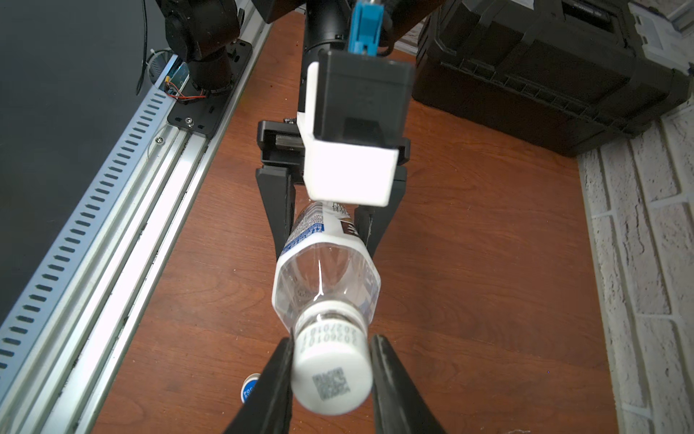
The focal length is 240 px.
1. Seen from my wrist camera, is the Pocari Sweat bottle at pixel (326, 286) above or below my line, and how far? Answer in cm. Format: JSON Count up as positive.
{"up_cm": 1.6}
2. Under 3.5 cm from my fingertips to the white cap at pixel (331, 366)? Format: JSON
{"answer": true}
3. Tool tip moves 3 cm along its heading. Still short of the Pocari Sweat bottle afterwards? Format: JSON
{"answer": false}
